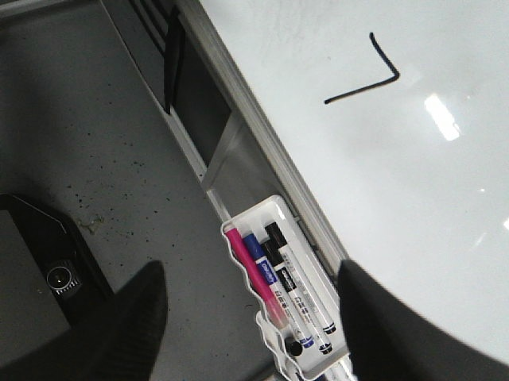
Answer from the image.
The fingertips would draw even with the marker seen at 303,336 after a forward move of 9.9 inches.
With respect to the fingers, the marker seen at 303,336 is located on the right.
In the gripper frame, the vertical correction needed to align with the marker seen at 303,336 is 9.7 inches down.
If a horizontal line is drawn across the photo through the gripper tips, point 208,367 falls below it.
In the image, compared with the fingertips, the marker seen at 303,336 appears lower.
